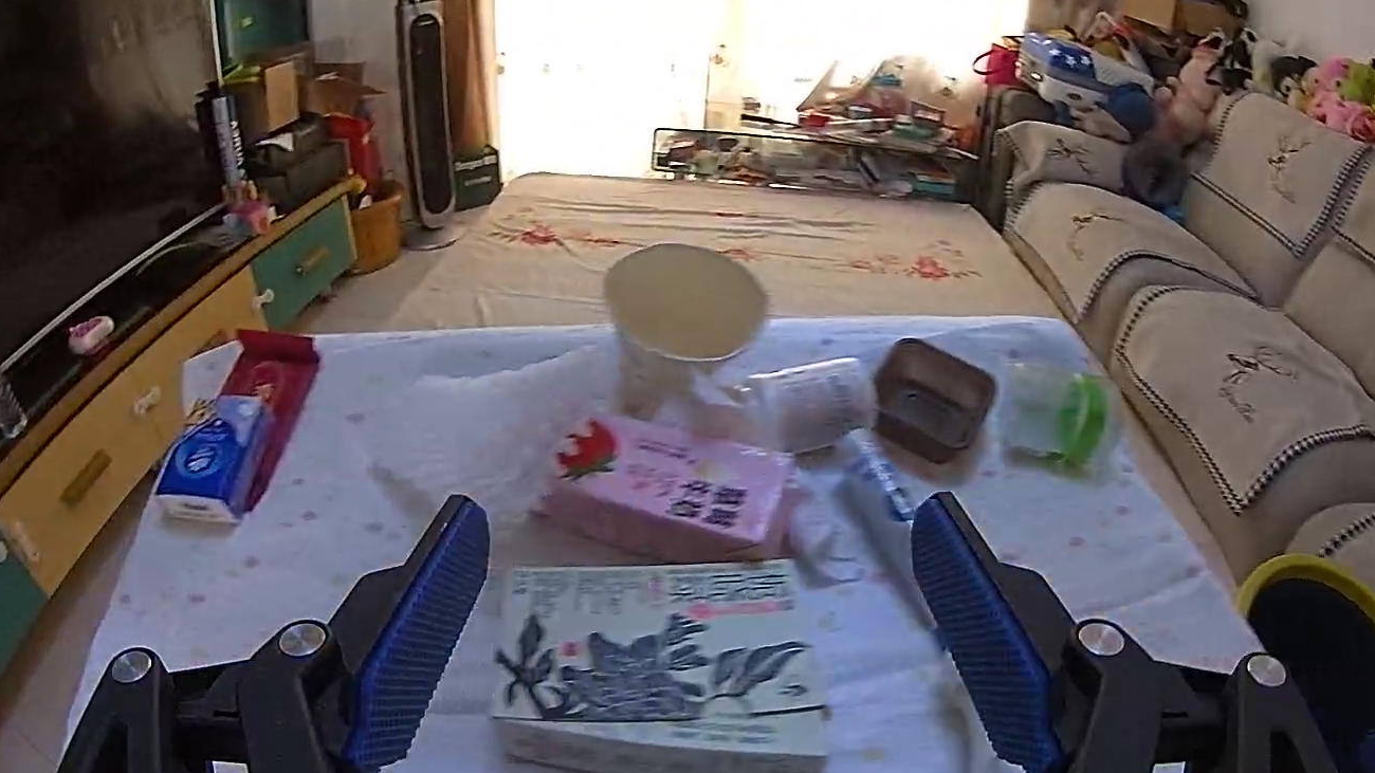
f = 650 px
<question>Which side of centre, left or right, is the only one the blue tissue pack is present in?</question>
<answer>left</answer>
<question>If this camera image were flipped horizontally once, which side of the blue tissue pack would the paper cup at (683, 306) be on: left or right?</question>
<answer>left</answer>
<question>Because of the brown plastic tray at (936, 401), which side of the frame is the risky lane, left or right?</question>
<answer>right</answer>
